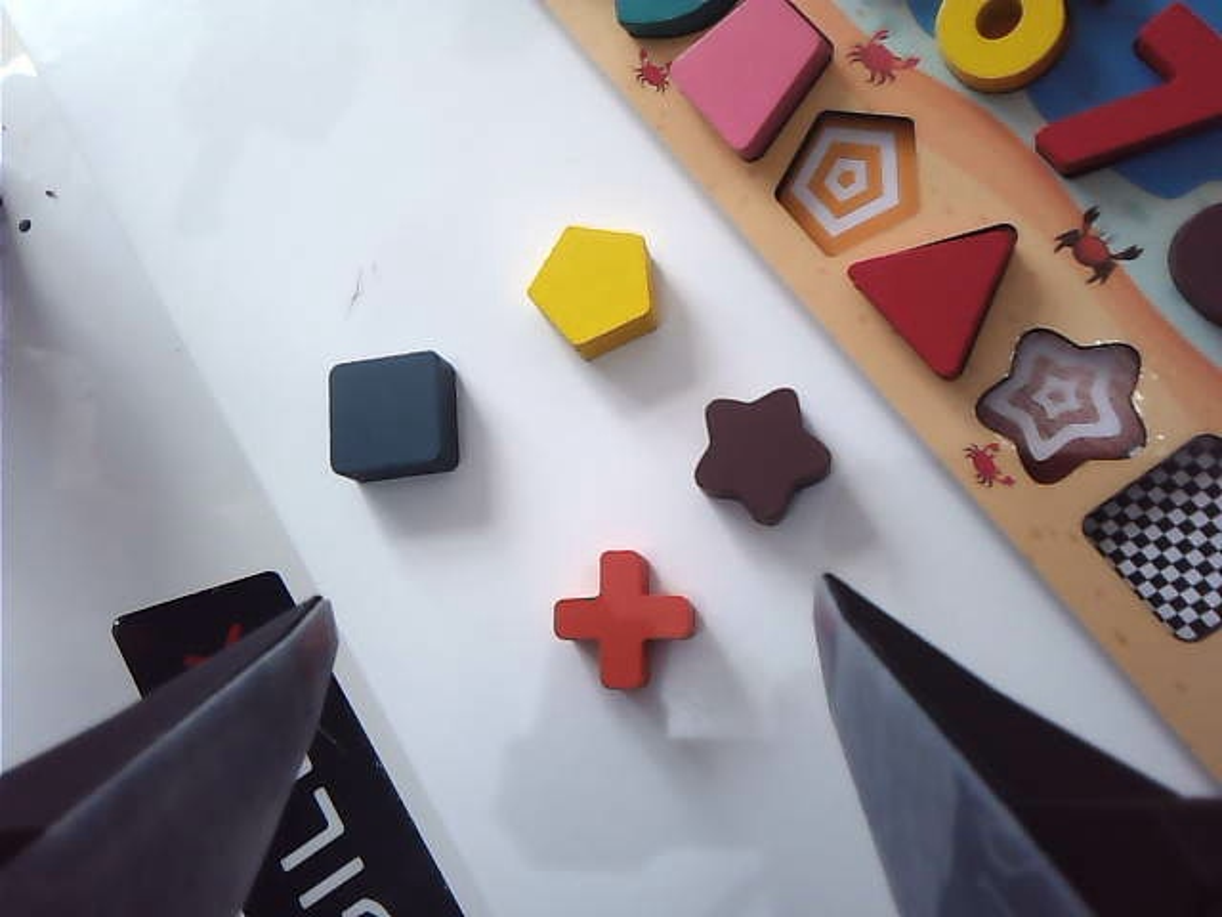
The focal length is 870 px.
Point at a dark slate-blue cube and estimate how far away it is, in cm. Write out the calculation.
Pixel: (392, 402)
Edge pixels: (331, 419), (454, 413)
Apparent size = √((454 − 331)² + (419 − 413)²) = 123 px
True size ≈ 3.6 cm
Depth = focal length × true size ÷ apparent size = 870 × 3.6 ÷ 123 = 25.5 cm
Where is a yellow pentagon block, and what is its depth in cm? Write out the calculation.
Pixel: (592, 285)
Edge pixels: (583, 228), (598, 353)
Apparent size = √((598 − 583)² + (353 − 228)²) = 126 px
True size ≈ 3.6 cm
Depth = focal length × true size ÷ apparent size = 870 × 3.6 ÷ 126 = 24.9 cm
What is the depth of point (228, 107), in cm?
30.1
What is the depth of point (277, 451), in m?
0.272
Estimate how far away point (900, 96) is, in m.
0.217
